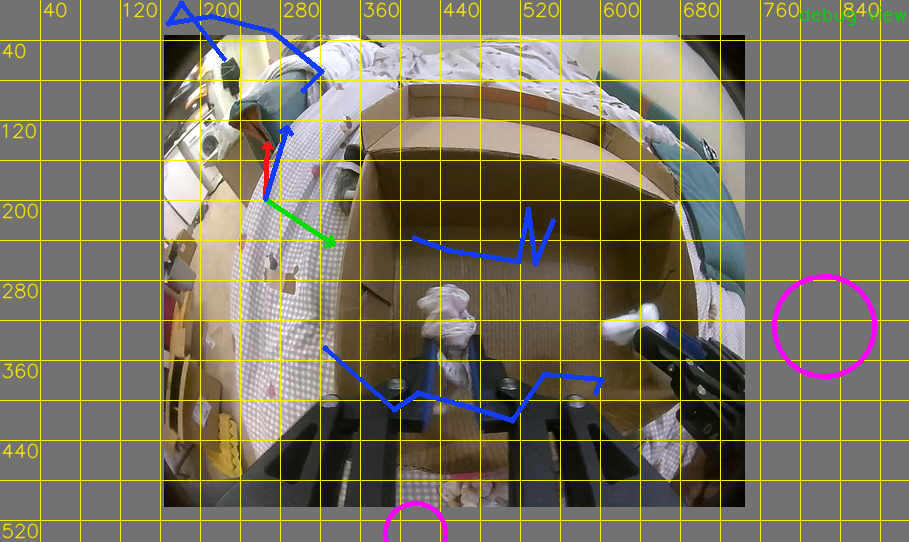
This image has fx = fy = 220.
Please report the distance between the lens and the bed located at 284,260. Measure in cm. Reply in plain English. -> The bed located at 284,260 lies at roughly 22.0 cm from the camera.
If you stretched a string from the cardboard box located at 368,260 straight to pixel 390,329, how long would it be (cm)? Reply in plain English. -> distance from the cardboard box located at 368,260 to pixel 390,329 is roughly 8.0 cm
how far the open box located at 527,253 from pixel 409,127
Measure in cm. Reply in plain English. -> The direct distance between the open box located at 527,253 and pixel 409,127 works out to 17.4 cm.
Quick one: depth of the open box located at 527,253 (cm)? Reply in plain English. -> From the lens, the open box located at 527,253 is about 21.9 cm away.
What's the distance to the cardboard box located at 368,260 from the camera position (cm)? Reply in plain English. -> In camera coordinates, the cardboard box located at 368,260 has a depth of 13.4 cm.
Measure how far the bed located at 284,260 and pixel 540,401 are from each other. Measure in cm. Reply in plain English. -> A string stretched from the bed located at 284,260 to pixel 540,401 would measure 29.3 cm.
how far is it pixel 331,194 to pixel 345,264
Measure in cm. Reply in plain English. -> A string stretched from pixel 331,194 to pixel 345,264 would measure 22.3 cm.
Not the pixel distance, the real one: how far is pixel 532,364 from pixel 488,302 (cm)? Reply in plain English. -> Measured in 3D, the distance from pixel 532,364 to pixel 488,302 is 7.2 cm.
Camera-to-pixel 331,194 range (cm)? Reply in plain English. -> Measured from the camera, pixel 331,194 is 26.0 cm away.
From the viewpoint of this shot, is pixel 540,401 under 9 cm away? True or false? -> true
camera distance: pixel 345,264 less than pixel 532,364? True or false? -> true
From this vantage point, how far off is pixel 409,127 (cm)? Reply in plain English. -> The camera sees pixel 409,127 at a depth of 17.4 cm.
